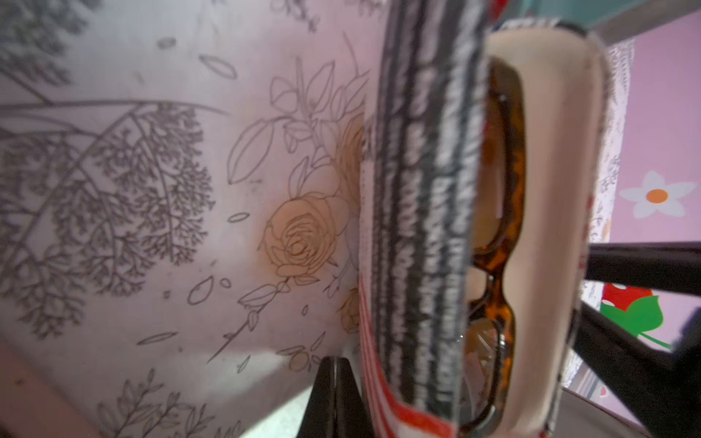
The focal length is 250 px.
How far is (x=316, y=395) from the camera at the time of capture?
0.073 metres

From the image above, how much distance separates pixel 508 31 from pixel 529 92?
0.041 ft

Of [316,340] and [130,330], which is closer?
[130,330]

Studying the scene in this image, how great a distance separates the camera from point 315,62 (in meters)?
0.077

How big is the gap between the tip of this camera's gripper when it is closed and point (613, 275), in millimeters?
124

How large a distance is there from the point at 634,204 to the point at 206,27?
53.7 centimetres

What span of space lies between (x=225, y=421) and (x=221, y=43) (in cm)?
10.5

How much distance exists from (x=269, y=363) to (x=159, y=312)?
0.127 feet

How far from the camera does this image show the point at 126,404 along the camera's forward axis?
0.211 feet

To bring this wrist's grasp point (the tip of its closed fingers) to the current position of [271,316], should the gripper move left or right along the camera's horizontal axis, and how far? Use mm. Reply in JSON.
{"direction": "left", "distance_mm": 24}

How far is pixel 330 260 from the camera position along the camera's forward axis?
0.092 meters

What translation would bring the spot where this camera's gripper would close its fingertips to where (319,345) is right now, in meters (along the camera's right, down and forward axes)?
(-0.009, -0.007, 0.001)

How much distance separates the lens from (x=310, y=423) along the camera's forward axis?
0.063 meters

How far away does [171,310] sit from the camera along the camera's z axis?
6.7 centimetres

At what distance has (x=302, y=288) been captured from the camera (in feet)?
0.288

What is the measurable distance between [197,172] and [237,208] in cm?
1.3

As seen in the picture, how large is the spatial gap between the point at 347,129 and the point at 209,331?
0.248ft

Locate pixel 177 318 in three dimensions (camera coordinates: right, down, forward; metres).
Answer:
(-0.046, 0.024, 0.068)

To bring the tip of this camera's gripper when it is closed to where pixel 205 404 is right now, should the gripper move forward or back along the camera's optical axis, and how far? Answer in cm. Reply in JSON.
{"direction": "back", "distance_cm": 2.0}

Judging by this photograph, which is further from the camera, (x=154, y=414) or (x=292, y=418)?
(x=292, y=418)

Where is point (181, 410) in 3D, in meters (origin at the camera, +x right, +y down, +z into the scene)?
(-0.047, 0.051, 0.072)

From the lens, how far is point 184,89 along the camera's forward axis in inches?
2.37

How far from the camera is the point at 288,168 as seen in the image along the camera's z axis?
7.8 cm

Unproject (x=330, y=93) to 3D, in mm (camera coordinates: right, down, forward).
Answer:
(-4, -41, 81)
